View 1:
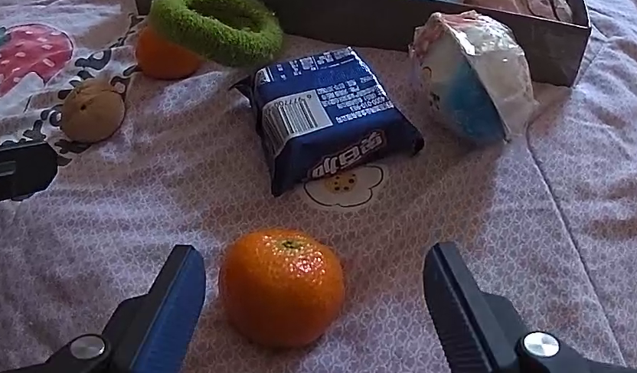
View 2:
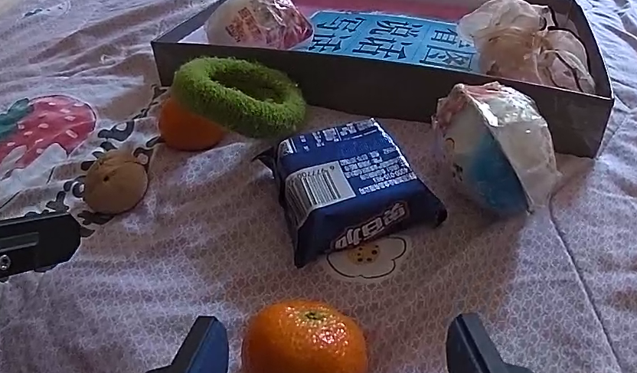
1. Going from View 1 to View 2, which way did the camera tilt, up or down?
up
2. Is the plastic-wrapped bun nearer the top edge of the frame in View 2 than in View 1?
no
